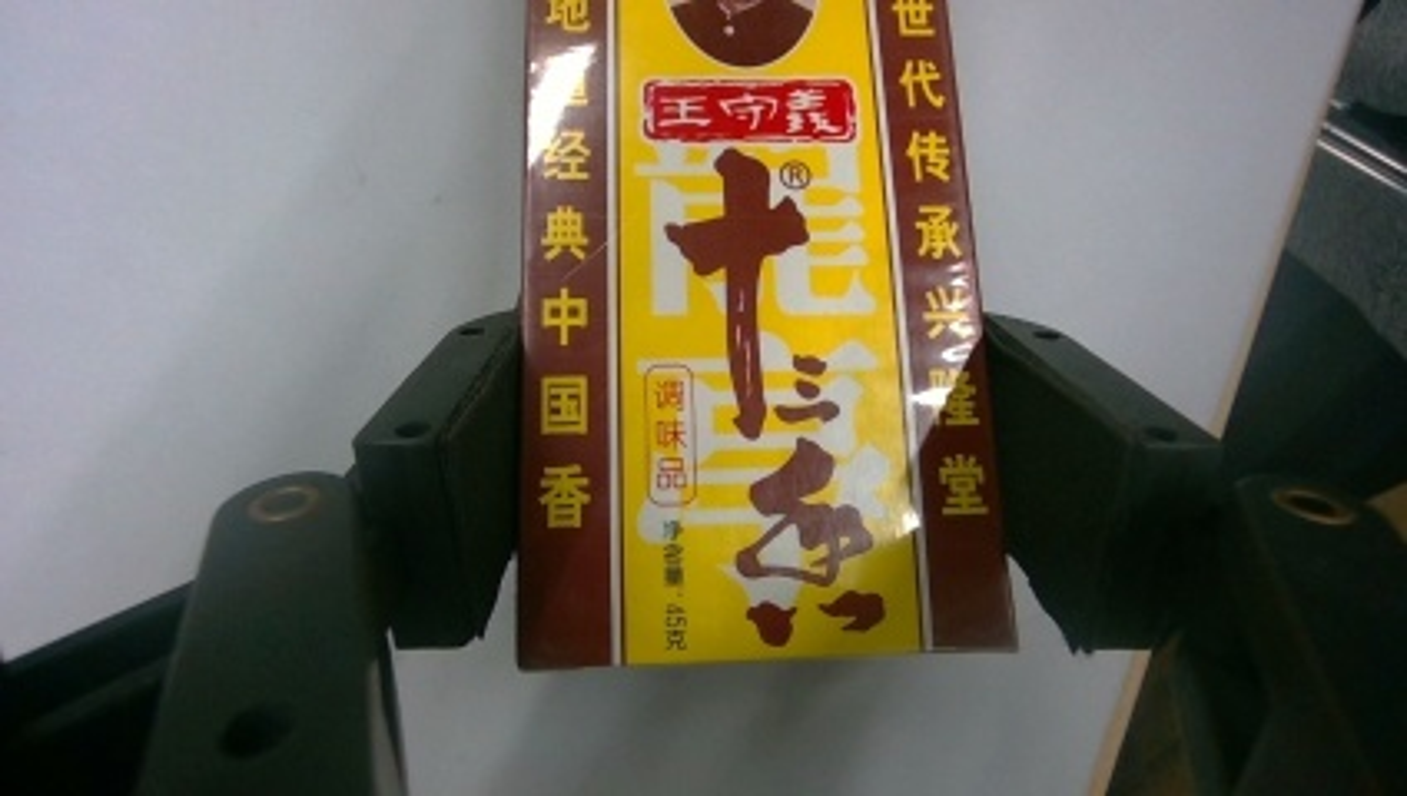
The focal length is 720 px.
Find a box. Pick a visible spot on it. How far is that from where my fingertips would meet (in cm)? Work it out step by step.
Where the fingertips would meet: at (735, 367), depth ≈ 10.8 cm
Box: at (764, 499), depth ≈ 8.1 cm
Ahead = object depth - fingertip depth = 8.1 - 10.8 = -2.7 cm
Right of the fingertips ≈ 0.2 cm
Down from the fingertips ≈ 1.6 cm
Straight-line distance = √(ahead² + right² + down²) = √((-2.7)² + 0.2² + 1.6²) = 3.1 cm
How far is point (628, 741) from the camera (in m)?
0.109
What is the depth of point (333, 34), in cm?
13.1
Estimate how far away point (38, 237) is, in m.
0.117
